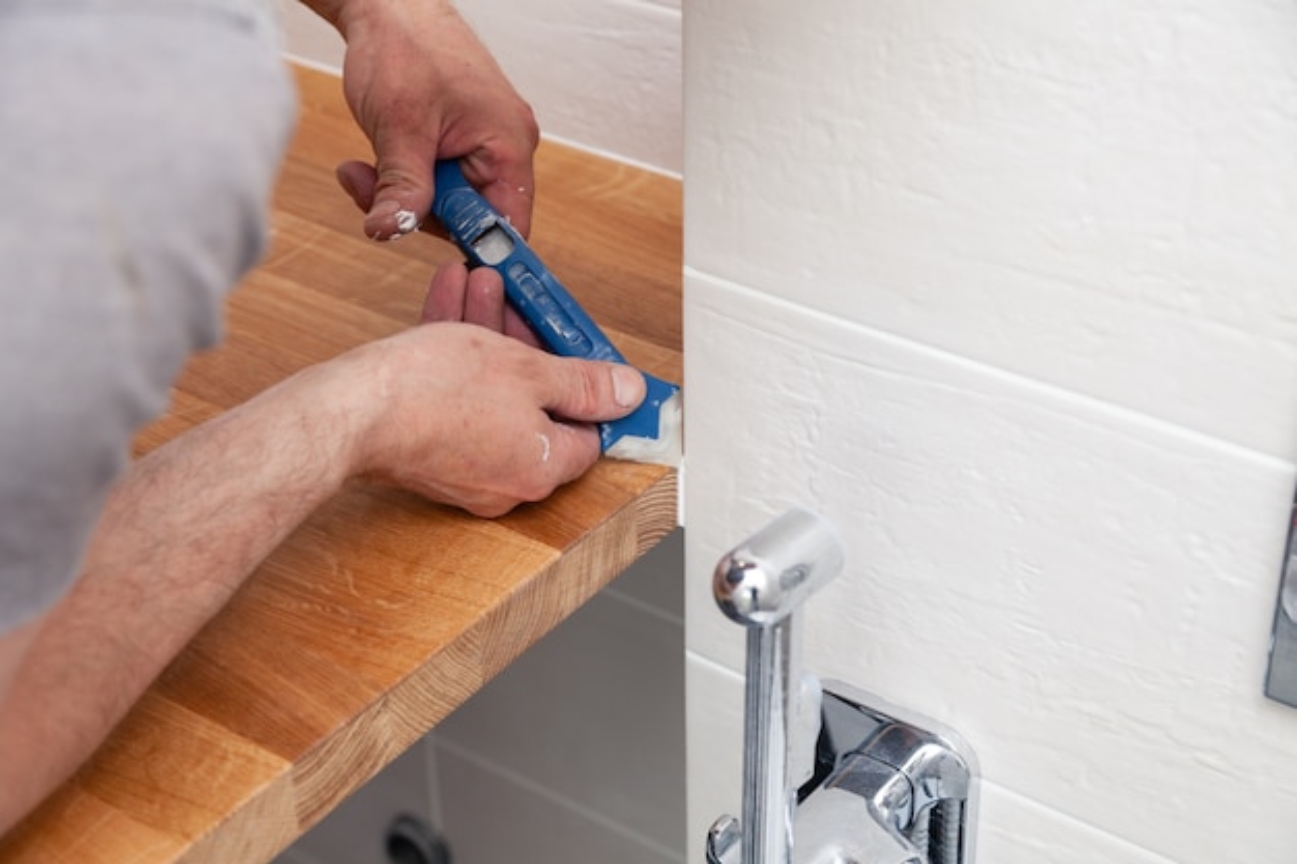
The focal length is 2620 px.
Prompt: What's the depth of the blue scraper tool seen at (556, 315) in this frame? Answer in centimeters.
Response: 128.8 cm or so.

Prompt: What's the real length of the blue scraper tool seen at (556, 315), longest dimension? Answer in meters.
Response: I'd say 0.185 m.

